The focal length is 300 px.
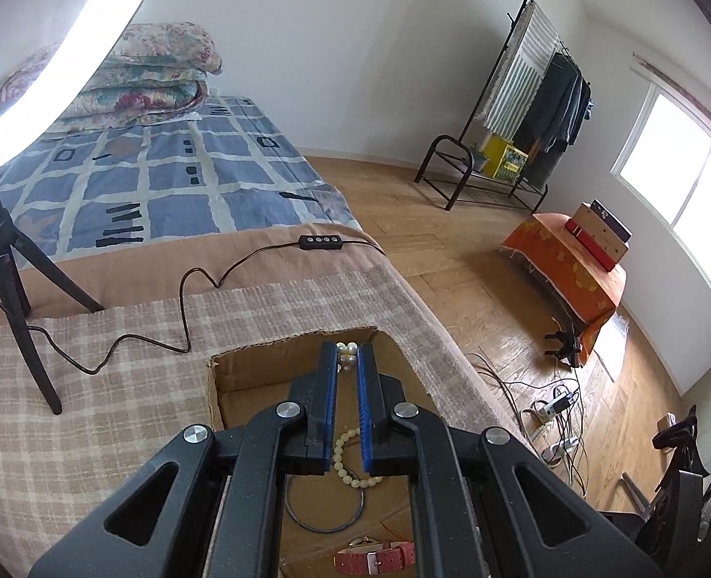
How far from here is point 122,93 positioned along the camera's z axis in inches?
19.78

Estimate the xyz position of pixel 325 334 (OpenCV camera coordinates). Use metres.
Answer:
(-0.026, 0.040, 0.259)

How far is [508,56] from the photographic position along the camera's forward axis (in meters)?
1.123

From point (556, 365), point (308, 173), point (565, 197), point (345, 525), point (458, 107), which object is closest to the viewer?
point (345, 525)

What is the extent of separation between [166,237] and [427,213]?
4.479 ft

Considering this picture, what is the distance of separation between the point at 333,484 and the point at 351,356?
175 mm

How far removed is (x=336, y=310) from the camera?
0.371 metres

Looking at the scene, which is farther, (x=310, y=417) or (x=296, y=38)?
(x=296, y=38)

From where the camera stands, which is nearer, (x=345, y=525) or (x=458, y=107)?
(x=345, y=525)

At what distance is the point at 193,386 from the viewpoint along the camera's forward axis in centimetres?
24.0

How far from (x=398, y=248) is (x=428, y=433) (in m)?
1.129

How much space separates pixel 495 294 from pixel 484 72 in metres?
1.661

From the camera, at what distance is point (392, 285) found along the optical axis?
1.407 feet

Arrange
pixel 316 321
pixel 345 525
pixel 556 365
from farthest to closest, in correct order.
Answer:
pixel 556 365
pixel 316 321
pixel 345 525

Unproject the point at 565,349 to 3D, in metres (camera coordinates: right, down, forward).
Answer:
(0.860, 0.255, 0.978)

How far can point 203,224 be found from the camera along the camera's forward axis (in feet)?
1.370

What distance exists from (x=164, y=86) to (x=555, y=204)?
3.246m

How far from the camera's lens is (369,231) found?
1187 mm

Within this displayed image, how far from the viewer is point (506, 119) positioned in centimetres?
149.7

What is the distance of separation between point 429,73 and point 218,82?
4.079 feet

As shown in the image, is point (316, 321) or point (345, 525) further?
point (316, 321)

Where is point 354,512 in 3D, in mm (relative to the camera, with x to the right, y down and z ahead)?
(1, 194, 205)

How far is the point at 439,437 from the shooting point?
65 millimetres
